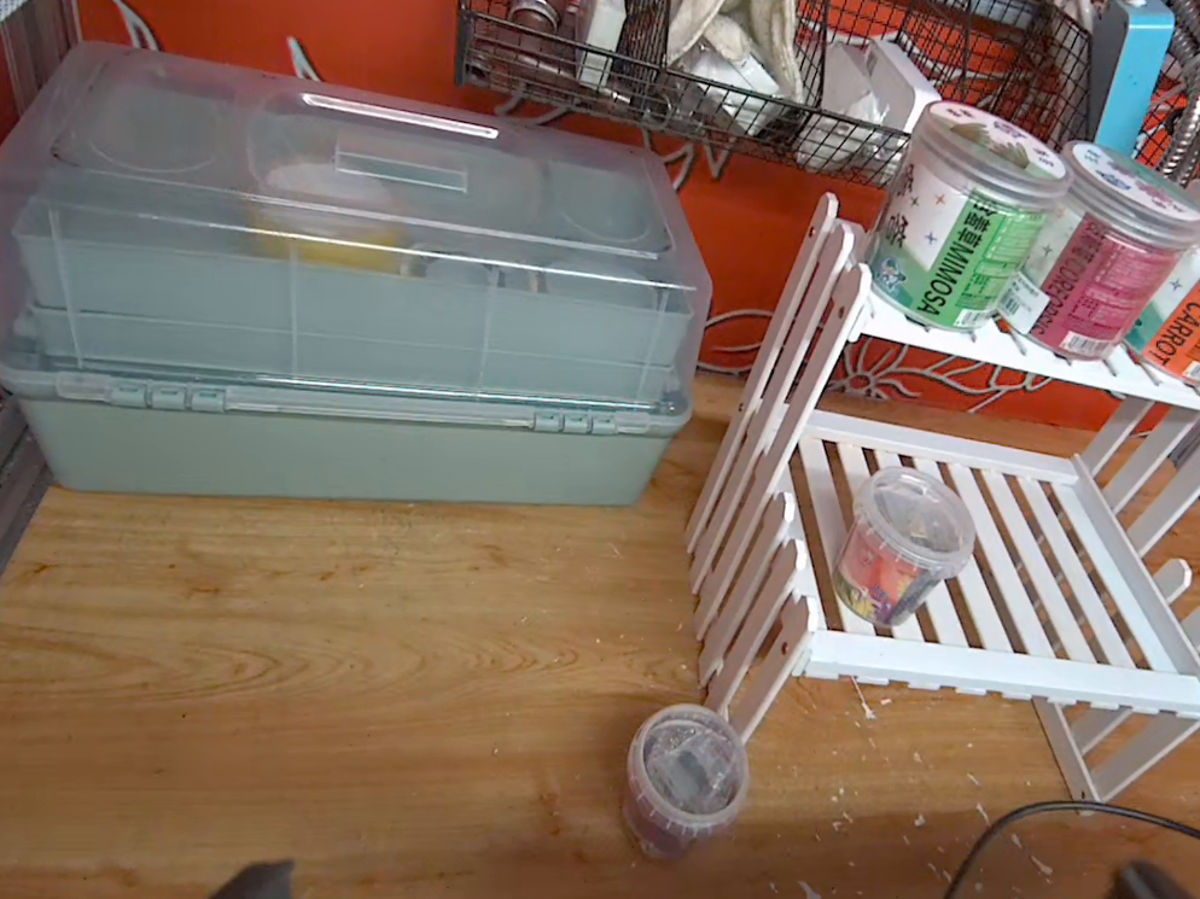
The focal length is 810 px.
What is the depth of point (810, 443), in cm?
58.8
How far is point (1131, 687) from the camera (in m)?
0.491
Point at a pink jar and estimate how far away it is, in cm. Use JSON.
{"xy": [1123, 229], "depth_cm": 42.0}
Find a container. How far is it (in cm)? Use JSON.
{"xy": [978, 194], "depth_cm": 39.6}
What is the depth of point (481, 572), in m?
0.586
